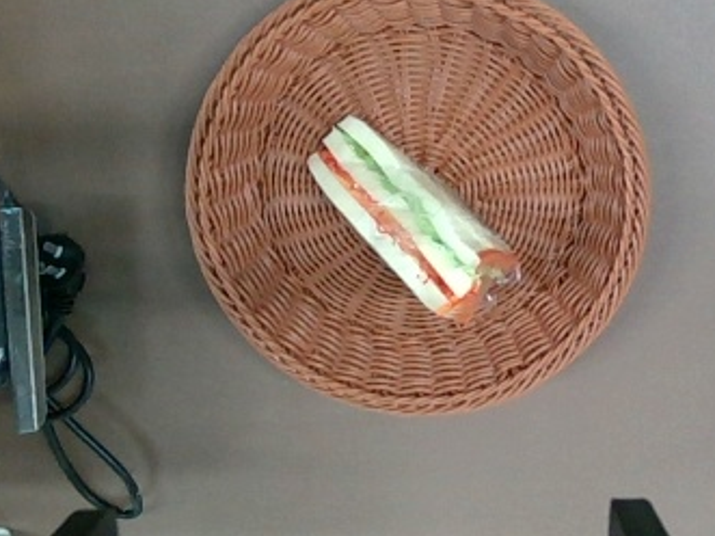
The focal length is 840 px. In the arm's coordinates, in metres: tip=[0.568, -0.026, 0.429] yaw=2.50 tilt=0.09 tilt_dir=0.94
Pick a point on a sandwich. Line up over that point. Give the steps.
Sandwich: pixel (409, 215)
Spot straight below the gripper: (454, 158)
Error right in the picture ~ -0.024 m
Error up in the picture ~ -0.021 m
Picture right, in the arm's axes = (cos(yaw), sin(yaw)) = (cos(2.50), sin(2.50)) = (-0.801, 0.598)
Picture up, in the arm's axes = (-sin(yaw), cos(yaw)) = (-0.598, -0.801)
Move = error right * picture right + error up * picture up = -0.024 * (-0.801, 0.598) + (-0.021) * (-0.598, -0.801) = (0.032, 0.002) m
New position = tip + move = (0.568, -0.026) + (0.032, 0.002) = (0.600, -0.024) m
Length of the move = sqrt(0.032**2 + 0.002**2) = 0.032 m
Already lined up (within 0.02 m)? 0.032 >= 0.02, so no
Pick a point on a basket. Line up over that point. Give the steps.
Basket: pixel (277, 269)
Spot straight below the gripper: (454, 158)
Error right in the picture ~ -0.123 m
Error up in the picture ~ -0.076 m
Picture right, in the arm's axes = (cos(yaw), sin(yaw)) = (cos(2.50), sin(2.50)) = (-0.801, 0.598)
Picture up, in the arm's axes = (-sin(yaw), cos(yaw)) = (-0.598, -0.801)
Move = error right * picture right + error up * picture up = -0.123 * (-0.801, 0.598) + (-0.076) * (-0.598, -0.801) = (0.144, -0.013) m
New position = tip + move = (0.568, -0.026) + (0.144, -0.013) = (0.712, -0.039) m
Length of the move = sqrt(0.144**2 + (-0.013)**2) = 0.145 m
Already lined up (within 0.02 m)? 0.145 >= 0.02, so no
